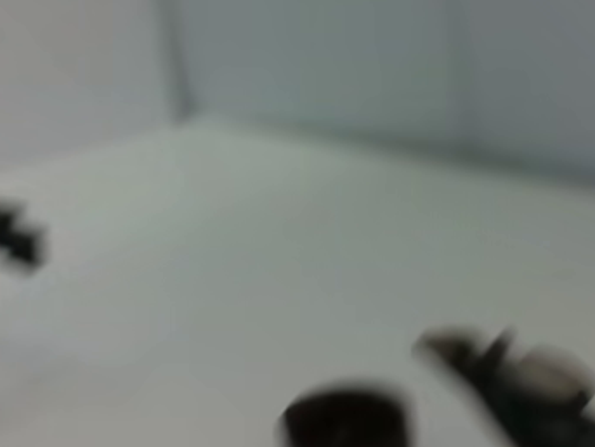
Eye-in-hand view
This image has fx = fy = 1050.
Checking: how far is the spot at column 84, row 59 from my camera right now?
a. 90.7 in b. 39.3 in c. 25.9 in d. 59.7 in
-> b.
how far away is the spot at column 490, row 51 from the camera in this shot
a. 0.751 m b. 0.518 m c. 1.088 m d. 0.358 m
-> a.
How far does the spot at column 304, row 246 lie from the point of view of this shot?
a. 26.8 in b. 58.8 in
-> a.
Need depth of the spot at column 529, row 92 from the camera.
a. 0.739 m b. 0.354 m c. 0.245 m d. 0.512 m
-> a.
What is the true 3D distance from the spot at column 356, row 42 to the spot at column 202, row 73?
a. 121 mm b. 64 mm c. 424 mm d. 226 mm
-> d.
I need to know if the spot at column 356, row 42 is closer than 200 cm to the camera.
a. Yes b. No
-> a.
